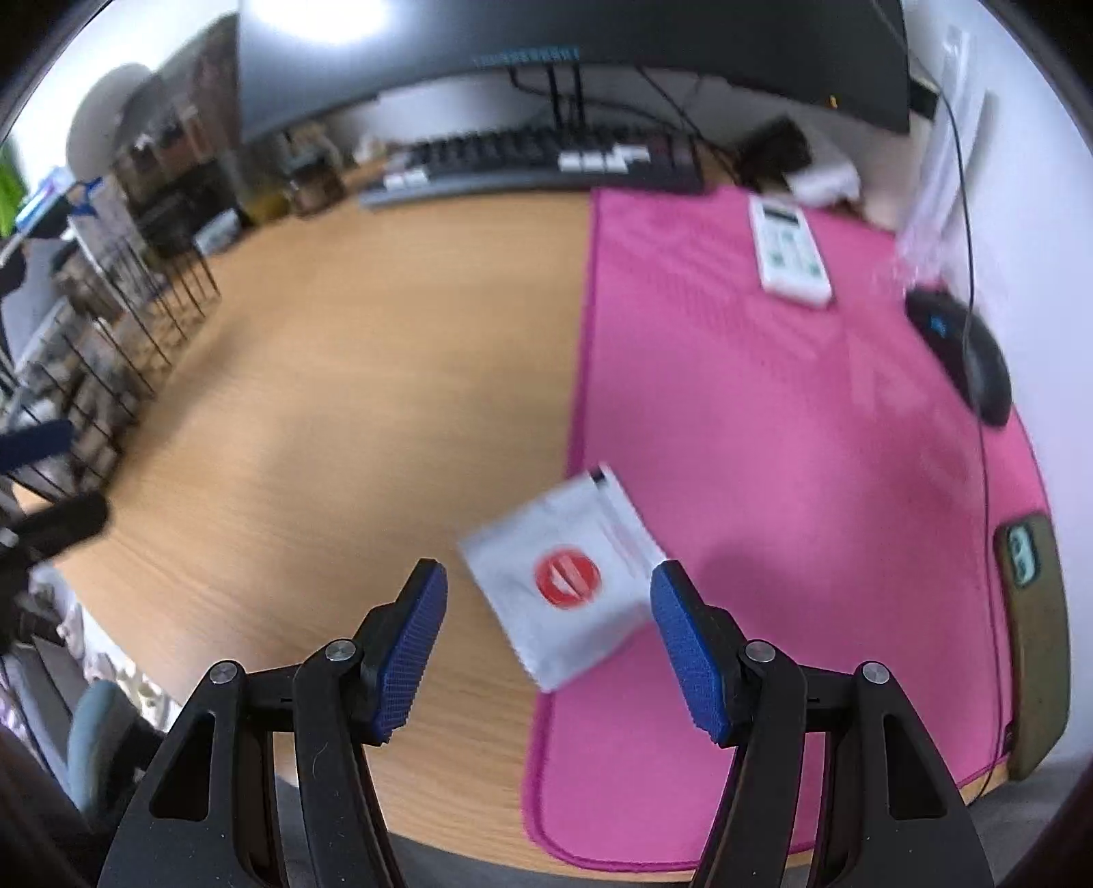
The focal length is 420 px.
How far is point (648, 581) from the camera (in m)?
0.138
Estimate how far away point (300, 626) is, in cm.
14.7
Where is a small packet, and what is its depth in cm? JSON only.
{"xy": [563, 572], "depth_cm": 14.2}
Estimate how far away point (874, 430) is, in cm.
16.4
